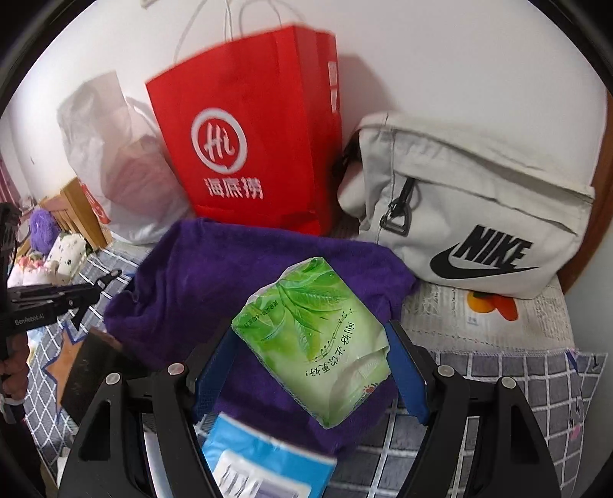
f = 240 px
**Question:** Report the depth value at the surface at (316, 346). In mm, please. No need to be exact. Leave out the unit.
**Answer:** 98

**Question:** Report the depth value at the surface at (431, 224). In mm, please. No need to be exact. Leave out the unit.
**Answer:** 214

**Question:** Report the depth value at the purple towel at (215, 268). In mm, please. No need to be exact. Leave out the unit.
**Answer:** 310

**Question:** Report the depth value at the surface at (206, 400). In mm, please. No need to be exact. Leave out the unit.
**Answer:** 65

**Question:** Report the depth value at the grey Nike bag at (478, 207). In mm, please. No need to be exact. Leave out the unit.
**Answer:** 183

**Question:** Report the depth value at the green tissue pack at (314, 337). In mm, please. No need to be exact. Leave out the unit.
**Answer:** 100

**Question:** Camera distance of the surface at (399, 415)? In mm, please. No need to be exact. Leave out the unit.
**Answer:** 167

**Question:** Could you tell me how far apart the green tissue pack at (314, 337) and the grey Nike bag at (478, 207) really are? In mm, please. No need to be exact. Leave out the unit.
**Answer:** 200

